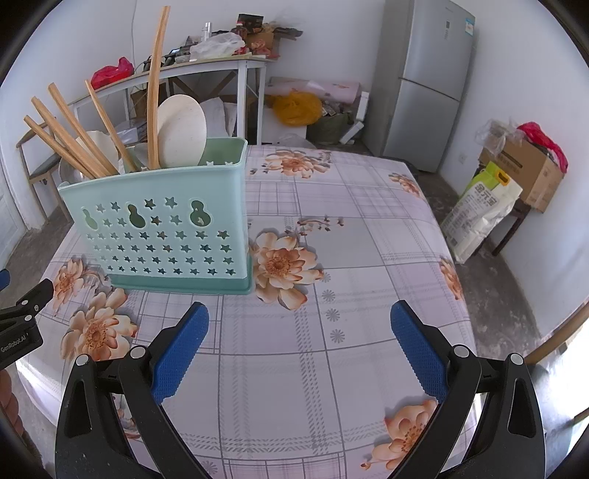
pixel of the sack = 479,217
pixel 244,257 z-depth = 0.201 metres
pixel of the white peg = not in view
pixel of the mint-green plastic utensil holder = 162,236
